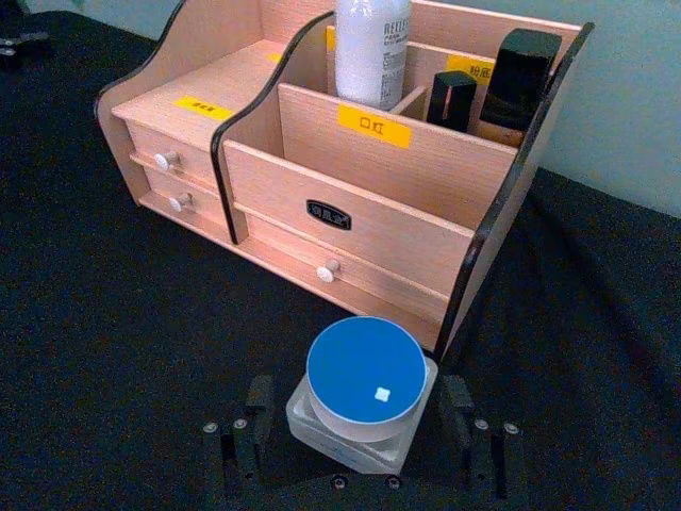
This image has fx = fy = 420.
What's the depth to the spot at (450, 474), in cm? 21.0 centimeters
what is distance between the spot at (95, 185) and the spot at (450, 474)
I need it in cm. 36.7 centimeters
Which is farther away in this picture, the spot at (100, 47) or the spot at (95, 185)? The spot at (100, 47)
